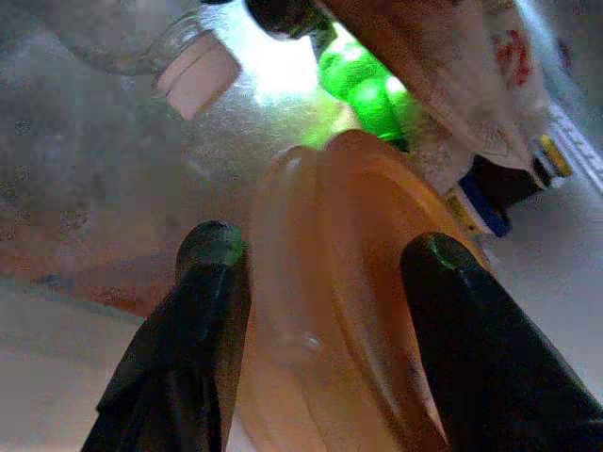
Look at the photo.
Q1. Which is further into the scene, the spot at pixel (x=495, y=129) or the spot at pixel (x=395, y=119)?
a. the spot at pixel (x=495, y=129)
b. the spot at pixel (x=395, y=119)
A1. b

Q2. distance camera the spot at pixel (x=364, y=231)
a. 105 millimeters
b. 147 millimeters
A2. a

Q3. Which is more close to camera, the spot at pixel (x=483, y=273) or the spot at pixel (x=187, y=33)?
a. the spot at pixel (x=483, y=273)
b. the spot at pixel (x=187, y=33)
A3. a

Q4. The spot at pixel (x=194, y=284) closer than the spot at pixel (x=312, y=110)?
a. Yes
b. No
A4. a

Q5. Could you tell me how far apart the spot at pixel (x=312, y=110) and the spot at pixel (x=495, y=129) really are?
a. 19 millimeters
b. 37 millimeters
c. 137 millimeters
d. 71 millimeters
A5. c

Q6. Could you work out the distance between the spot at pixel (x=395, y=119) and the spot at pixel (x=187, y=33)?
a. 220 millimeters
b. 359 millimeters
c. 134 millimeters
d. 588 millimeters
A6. a

